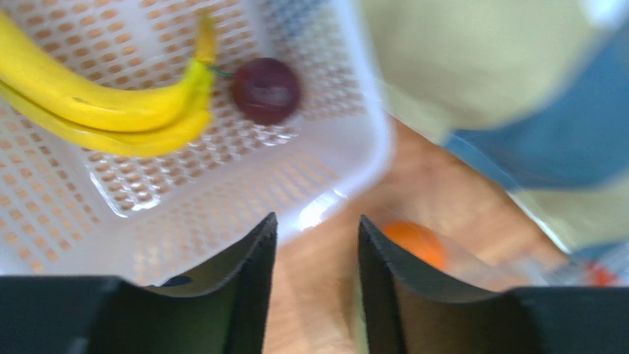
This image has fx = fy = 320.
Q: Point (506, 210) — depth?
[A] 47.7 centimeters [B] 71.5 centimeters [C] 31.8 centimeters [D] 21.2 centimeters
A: A
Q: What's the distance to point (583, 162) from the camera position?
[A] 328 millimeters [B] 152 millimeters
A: A
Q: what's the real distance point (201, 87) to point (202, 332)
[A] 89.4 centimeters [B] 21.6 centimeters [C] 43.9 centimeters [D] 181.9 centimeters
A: B
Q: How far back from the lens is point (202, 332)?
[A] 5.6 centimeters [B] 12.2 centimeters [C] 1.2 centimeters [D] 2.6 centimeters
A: A
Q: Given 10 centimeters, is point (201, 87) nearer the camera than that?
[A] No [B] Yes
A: A
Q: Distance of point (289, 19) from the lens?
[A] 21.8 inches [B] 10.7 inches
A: B
